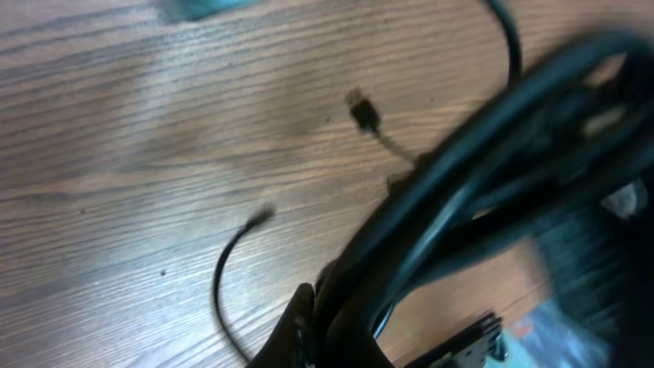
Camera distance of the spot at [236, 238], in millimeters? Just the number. 304
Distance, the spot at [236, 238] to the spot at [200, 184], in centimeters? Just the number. 6.1
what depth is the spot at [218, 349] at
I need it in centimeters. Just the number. 32.6
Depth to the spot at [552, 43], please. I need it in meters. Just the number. 0.450
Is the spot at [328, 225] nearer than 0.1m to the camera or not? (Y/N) N
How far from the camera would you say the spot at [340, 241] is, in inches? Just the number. 14.3
